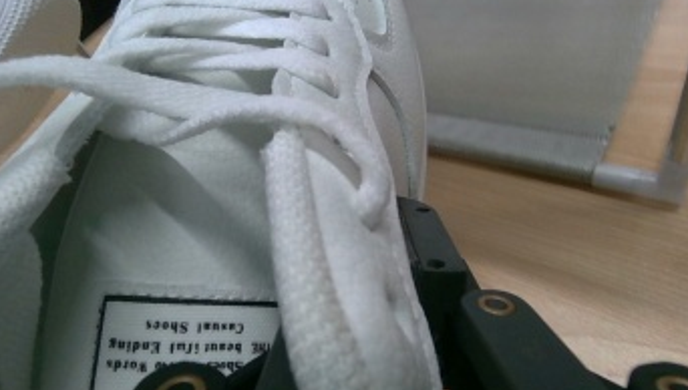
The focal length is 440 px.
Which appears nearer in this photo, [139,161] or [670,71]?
[139,161]

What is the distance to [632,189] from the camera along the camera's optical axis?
196 mm

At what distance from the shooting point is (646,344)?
0.531 ft

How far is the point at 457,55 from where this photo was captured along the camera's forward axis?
0.298 metres

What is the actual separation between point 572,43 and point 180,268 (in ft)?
0.886

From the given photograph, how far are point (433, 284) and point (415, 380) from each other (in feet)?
0.080

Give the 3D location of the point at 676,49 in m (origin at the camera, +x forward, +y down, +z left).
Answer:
(0.239, -0.080, -0.182)

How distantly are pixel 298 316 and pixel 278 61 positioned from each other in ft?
0.194

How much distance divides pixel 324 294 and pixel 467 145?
0.659 feet

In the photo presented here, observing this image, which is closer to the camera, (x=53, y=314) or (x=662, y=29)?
(x=53, y=314)

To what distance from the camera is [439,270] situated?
8.1 centimetres

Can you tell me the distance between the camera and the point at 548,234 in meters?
0.201

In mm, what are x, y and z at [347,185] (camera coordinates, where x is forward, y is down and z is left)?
(80, -2, -1)

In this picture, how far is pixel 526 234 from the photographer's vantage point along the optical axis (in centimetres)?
20.5

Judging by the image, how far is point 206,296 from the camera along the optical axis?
0.299 ft

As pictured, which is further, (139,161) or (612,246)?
(612,246)

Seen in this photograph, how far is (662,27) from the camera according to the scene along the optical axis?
252 mm

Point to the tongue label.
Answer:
(188,346)
